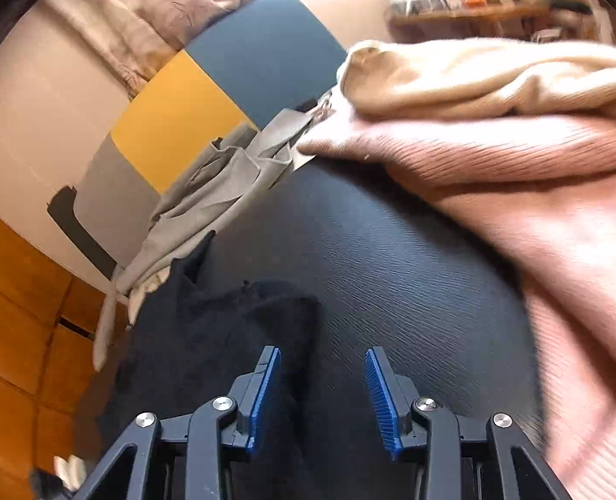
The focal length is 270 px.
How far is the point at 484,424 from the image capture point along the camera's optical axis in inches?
2.31

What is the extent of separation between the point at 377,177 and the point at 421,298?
127mm

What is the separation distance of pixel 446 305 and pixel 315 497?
0.457 ft

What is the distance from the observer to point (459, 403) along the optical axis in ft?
0.33

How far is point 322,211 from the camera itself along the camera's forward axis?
0.25 metres

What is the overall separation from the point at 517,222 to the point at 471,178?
0.128 feet

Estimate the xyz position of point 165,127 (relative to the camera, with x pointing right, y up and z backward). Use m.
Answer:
(-0.457, 0.404, -0.695)

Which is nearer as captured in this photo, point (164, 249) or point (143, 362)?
point (143, 362)

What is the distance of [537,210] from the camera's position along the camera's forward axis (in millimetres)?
102

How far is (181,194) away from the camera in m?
0.71

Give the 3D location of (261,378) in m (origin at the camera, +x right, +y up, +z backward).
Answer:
(-0.018, -0.048, -0.091)

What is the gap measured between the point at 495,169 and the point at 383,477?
181 millimetres

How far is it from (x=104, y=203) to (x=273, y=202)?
0.87m

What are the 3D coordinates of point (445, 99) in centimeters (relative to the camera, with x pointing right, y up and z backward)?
(9.6, 11.3, -15.0)

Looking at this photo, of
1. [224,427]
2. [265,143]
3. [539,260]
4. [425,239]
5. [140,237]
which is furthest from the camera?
[140,237]

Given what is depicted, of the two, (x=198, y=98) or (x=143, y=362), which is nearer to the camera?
(x=143, y=362)

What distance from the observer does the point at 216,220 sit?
1.986 ft

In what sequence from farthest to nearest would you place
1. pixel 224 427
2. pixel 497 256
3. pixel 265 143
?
1. pixel 265 143
2. pixel 497 256
3. pixel 224 427

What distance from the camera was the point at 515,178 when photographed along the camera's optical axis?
0.370 feet

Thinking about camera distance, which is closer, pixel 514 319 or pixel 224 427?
pixel 224 427

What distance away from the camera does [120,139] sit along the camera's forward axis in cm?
68.3

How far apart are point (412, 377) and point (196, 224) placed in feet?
2.04

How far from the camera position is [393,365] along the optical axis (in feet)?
0.44
